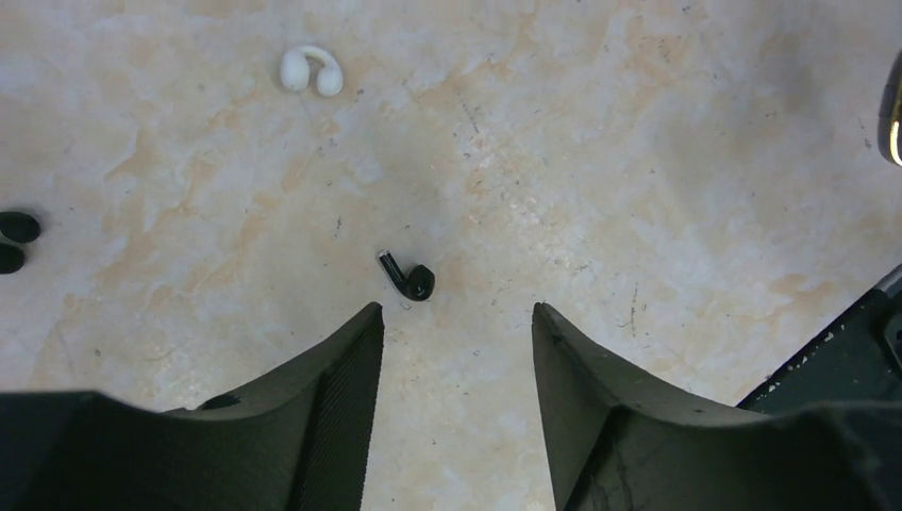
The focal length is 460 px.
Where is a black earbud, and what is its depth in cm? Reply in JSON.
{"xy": [415, 284], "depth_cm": 23.1}
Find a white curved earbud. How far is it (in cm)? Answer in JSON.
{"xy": [296, 66], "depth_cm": 20.3}
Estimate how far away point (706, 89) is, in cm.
26.5
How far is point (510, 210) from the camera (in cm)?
24.4
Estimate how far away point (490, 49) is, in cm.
23.5
